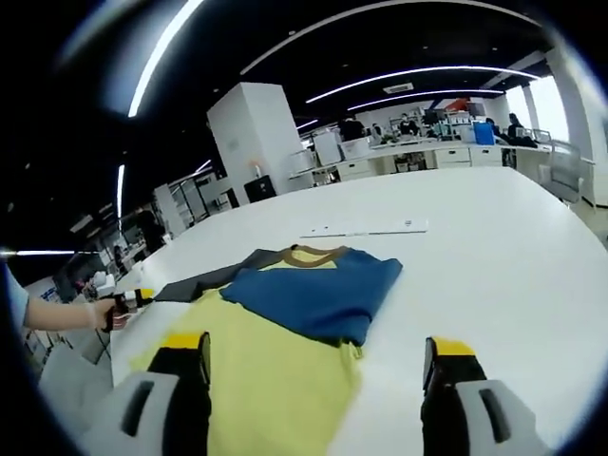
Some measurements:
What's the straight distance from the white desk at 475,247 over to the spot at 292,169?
Best guess: 273.4 cm.
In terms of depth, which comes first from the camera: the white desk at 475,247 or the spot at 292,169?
The white desk at 475,247, it seems.
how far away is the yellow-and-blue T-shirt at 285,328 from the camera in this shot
Close to 23.0 cm.
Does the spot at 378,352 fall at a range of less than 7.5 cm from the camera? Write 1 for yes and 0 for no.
0
